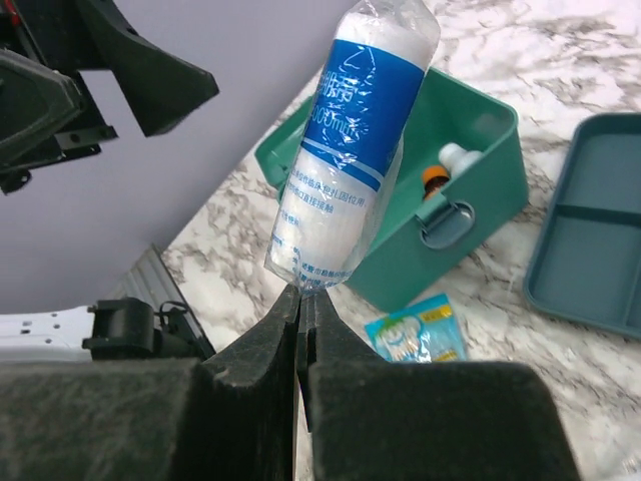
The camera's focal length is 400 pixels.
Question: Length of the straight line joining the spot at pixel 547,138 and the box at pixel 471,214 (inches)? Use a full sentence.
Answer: The distance of the spot at pixel 547,138 from the box at pixel 471,214 is about 7.8 inches.

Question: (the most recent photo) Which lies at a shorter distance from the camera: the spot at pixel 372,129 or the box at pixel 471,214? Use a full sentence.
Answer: From the camera's viewpoint, the closer of the spot at pixel 372,129 and the box at pixel 471,214 is the spot at pixel 372,129.

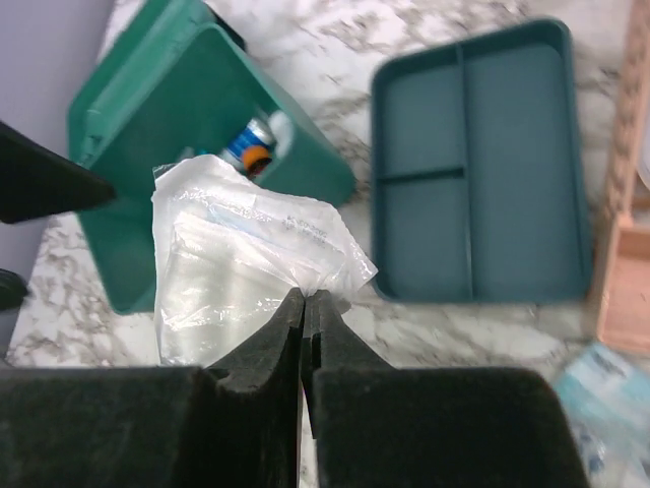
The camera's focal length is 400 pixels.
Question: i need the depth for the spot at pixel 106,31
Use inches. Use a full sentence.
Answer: In this image, the depth of the spot at pixel 106,31 is roughly 25.2 inches.

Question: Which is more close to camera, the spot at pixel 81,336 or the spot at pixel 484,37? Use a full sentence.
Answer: When the spot at pixel 81,336 and the spot at pixel 484,37 are compared by distance to the camera, the closer is the spot at pixel 484,37.

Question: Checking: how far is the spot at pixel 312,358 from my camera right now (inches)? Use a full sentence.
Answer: The depth at the spot at pixel 312,358 is 3.3 inches.

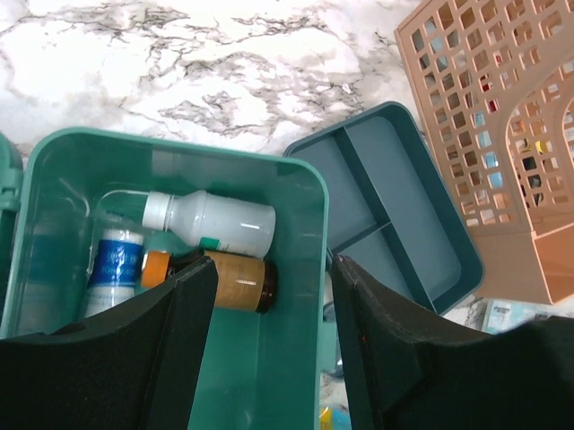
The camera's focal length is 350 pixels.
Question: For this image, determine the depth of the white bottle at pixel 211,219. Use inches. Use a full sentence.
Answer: The white bottle at pixel 211,219 sits 10.5 inches from the camera.

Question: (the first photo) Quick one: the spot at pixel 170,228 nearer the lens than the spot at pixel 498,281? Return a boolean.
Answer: false

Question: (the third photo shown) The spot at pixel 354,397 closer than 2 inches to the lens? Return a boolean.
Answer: false

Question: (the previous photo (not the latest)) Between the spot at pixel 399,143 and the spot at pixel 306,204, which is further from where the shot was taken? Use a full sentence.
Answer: Of the spot at pixel 306,204 and the spot at pixel 399,143, the camera is farther from the spot at pixel 399,143.

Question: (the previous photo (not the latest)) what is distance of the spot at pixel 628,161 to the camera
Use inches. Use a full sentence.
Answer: From where the picture was taken, the spot at pixel 628,161 is about 8.8 inches away.

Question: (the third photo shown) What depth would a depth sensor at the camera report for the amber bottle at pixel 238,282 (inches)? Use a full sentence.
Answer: The amber bottle at pixel 238,282 sits 10.5 inches from the camera.

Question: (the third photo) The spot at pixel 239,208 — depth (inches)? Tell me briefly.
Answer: The spot at pixel 239,208 sits 10.9 inches from the camera.

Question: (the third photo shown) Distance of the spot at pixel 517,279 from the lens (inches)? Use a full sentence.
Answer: The spot at pixel 517,279 is at a depth of 13.2 inches.

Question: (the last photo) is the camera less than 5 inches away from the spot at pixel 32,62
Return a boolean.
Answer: false

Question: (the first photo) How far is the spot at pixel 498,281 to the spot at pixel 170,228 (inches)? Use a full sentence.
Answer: The distance separating the spot at pixel 498,281 and the spot at pixel 170,228 is roughly 24.2 inches.

